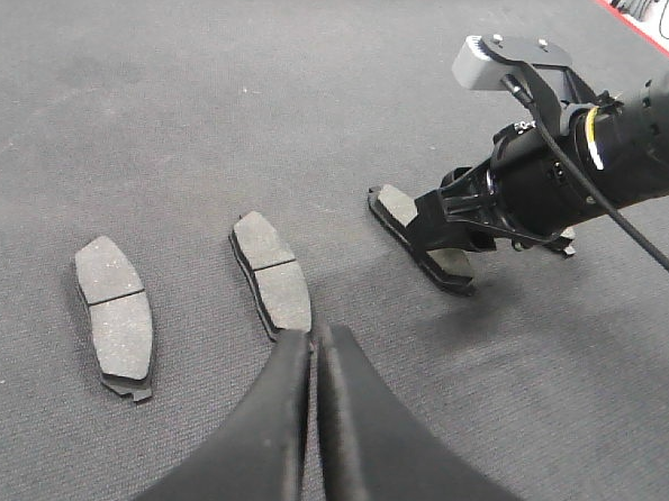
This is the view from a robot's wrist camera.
The picture puts point 56,500 at a depth of 267 millimetres.
The distance between the lens and point 458,21 is 679 millimetres.
Looking through the camera, point 227,111 is about 471 millimetres away.
Point 436,325 lies at roughly 385 millimetres from the camera.
In the real scene, point 251,313 and point 56,500 are separated by 142 millimetres, point to point.
The distance from the camera to point 252,139 comes out to 456 millimetres.
